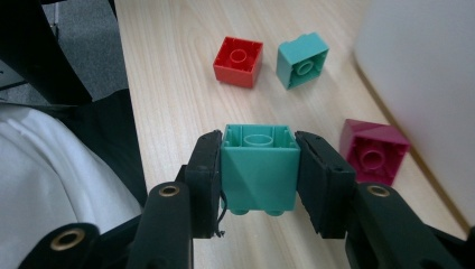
Width across the teal studded plastic brick seen at (303, 53), please. In centimeters, please. Return JSON.

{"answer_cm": 4}

Checking: how far is the teal studded plastic brick seen at (303, 53) from my camera right now (centimeters)? Return JSON.

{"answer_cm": 17}

